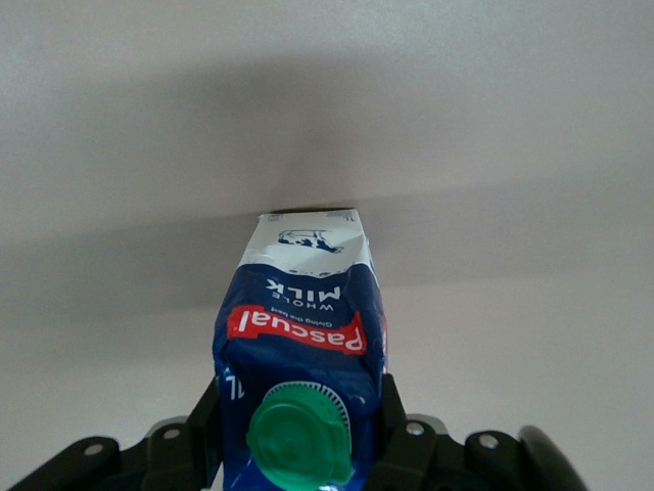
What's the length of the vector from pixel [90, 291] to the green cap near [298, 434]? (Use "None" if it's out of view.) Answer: 29.7 centimeters.
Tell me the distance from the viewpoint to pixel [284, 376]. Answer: 12.9 centimeters.
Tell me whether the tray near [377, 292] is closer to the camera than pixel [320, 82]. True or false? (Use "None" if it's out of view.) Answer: None
